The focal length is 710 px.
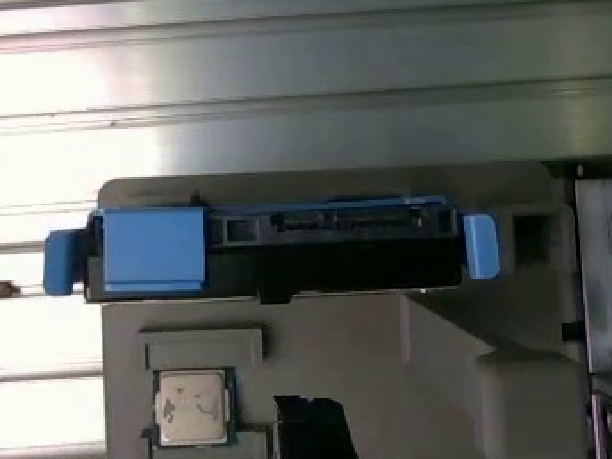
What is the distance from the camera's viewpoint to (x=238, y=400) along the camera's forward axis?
0.338 metres

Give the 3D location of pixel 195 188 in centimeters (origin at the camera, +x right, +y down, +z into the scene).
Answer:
(-5.3, -2.0, 33.6)

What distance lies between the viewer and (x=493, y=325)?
35.0 cm

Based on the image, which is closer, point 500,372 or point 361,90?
point 500,372

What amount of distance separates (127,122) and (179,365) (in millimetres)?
118

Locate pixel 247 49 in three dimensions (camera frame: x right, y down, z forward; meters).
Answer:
(-0.029, -0.089, 0.339)

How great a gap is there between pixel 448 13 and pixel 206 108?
0.424 feet

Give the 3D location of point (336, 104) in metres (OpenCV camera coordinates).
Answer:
(0.015, -0.062, 0.344)

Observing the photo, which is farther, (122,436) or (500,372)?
(122,436)

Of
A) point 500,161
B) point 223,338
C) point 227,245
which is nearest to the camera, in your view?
point 227,245

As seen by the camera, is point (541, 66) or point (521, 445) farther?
point (541, 66)

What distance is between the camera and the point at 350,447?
0.135 metres

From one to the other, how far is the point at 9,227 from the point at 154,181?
74mm

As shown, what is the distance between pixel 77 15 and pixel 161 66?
1.92 inches

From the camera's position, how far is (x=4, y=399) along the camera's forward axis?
13.32 inches

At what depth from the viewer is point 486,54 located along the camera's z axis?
1.145 ft

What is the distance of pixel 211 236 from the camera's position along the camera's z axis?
0.614 ft

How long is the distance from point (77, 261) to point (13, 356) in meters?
0.185

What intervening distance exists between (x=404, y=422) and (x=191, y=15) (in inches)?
8.69

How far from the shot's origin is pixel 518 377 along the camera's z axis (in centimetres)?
20.6

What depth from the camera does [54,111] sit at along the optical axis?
0.333 metres

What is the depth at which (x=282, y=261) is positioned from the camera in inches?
7.43

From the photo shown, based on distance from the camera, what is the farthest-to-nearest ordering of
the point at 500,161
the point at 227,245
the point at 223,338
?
the point at 500,161, the point at 223,338, the point at 227,245
